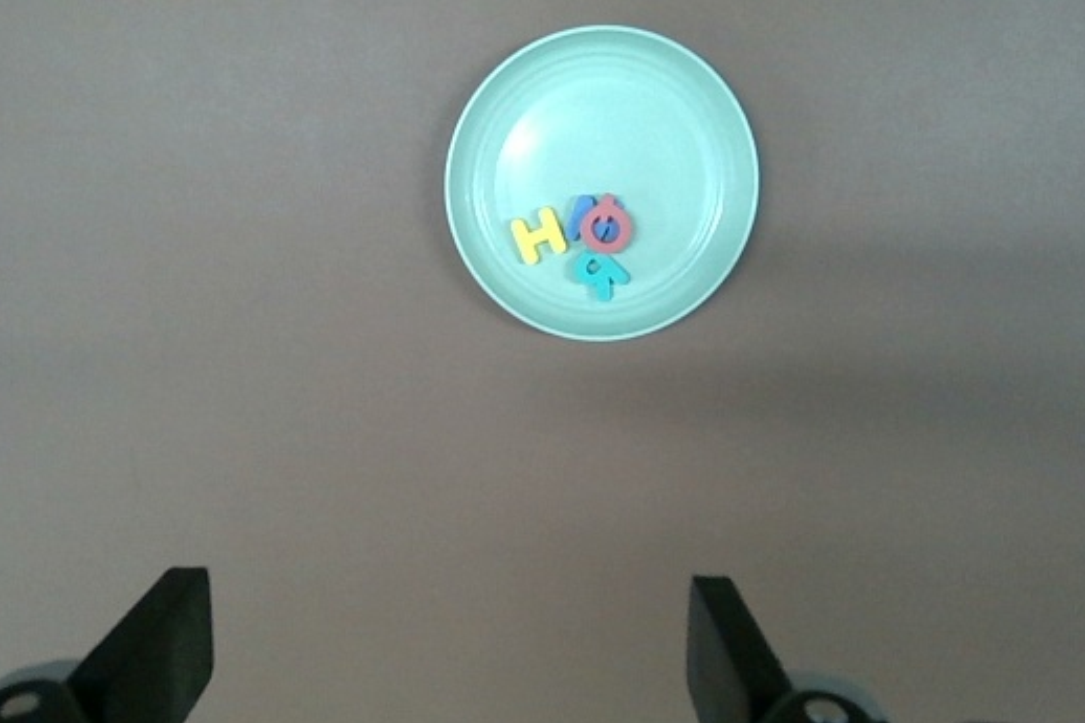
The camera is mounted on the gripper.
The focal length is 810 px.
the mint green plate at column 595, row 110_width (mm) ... 200
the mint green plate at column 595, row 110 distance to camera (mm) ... 532
